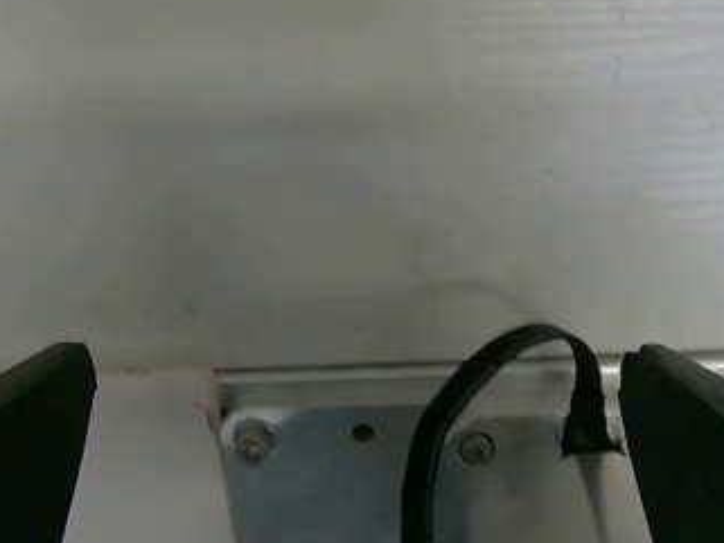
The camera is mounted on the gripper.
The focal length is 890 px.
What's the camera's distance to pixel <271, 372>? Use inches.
9.9
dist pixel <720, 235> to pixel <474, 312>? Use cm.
6.6
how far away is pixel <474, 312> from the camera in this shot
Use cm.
23.9
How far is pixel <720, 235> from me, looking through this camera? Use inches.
8.9
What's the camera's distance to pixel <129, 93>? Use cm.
21.8
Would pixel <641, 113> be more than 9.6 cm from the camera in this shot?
yes
